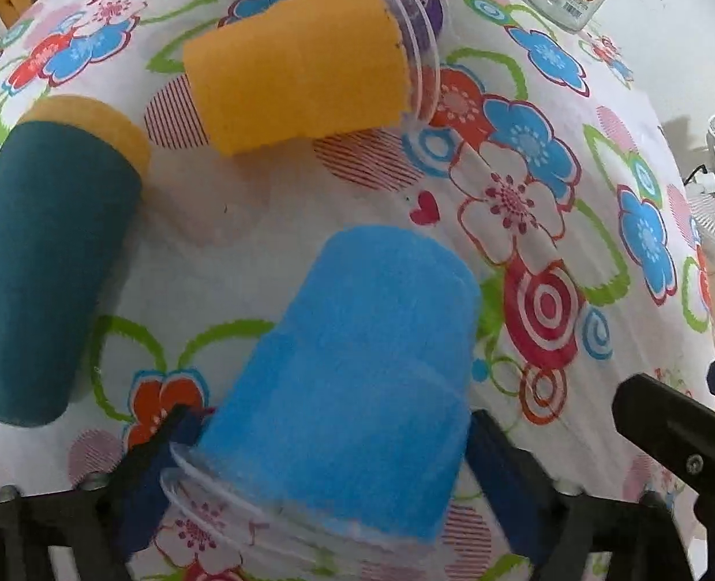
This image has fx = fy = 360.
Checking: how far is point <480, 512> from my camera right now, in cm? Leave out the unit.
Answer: 12.3
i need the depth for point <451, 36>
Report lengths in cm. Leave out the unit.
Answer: 20.2
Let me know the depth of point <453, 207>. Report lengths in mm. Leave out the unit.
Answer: 156
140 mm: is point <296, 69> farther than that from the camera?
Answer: No
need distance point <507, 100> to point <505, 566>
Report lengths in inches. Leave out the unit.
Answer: 10.3
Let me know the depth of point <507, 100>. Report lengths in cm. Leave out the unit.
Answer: 19.1
